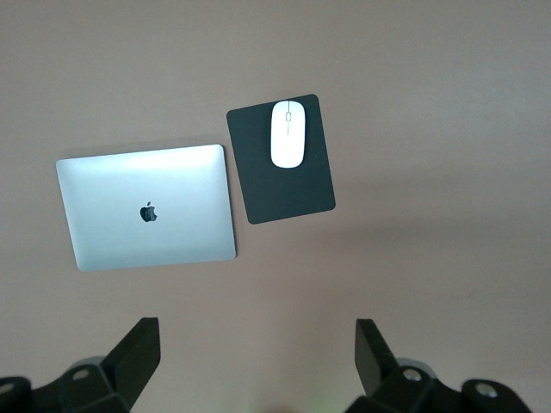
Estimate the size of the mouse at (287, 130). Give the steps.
True size ≈ 11.4 cm
Edge pixels: (287, 101), (287, 168)
Size in pixels = 168 - 101 = 67 px
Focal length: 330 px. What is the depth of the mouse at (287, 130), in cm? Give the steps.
Depth = focal length · true size / size in pixels = 330 · 11.4 / 67 = 56.1 cm
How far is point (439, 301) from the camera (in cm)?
65.1
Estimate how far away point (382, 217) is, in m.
0.621
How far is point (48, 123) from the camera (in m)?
0.590
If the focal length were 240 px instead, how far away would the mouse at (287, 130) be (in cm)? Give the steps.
Depth = focal length · true size / size in pixels = 240 · 11.4 / 67 = 40.8 cm
